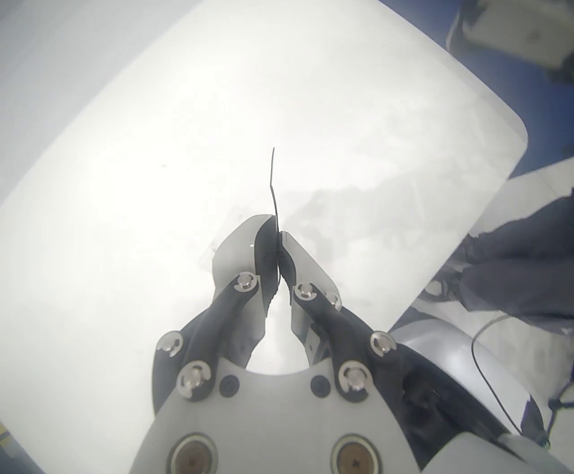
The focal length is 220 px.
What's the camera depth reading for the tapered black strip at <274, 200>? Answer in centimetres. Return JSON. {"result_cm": 31.8}
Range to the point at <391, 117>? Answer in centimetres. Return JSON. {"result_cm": 34.0}
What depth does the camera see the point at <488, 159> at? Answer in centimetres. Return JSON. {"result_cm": 33.8}
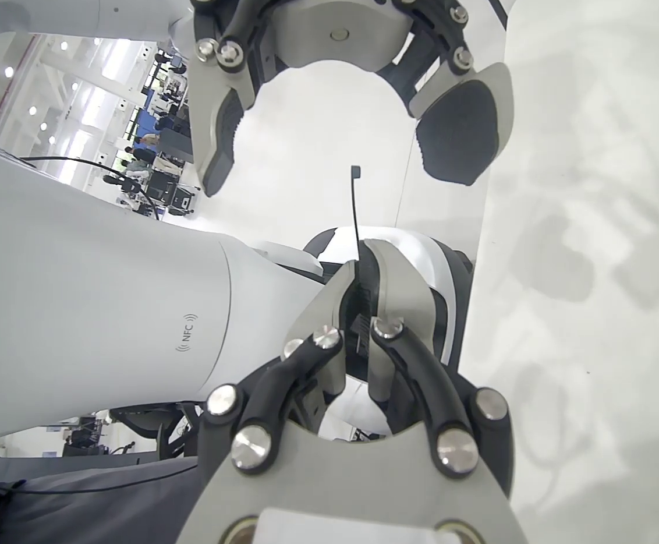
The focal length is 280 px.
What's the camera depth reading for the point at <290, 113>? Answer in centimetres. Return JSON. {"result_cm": 241.2}
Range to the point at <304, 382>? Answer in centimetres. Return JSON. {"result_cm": 7.5}
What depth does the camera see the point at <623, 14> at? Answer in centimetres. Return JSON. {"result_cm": 18.8}
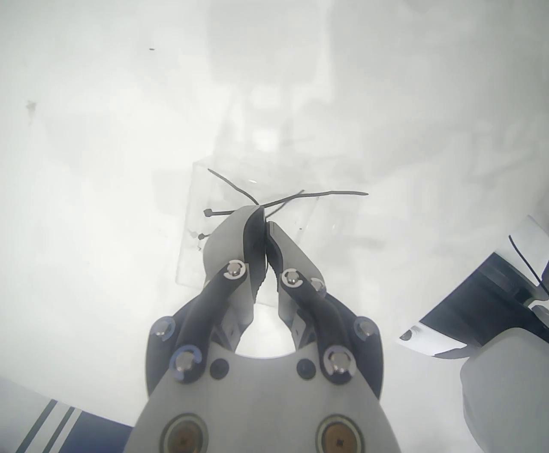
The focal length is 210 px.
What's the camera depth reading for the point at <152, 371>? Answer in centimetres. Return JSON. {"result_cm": 6.1}
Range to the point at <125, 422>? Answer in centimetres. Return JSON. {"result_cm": 36.4}
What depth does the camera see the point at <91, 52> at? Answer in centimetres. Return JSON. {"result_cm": 12.5}
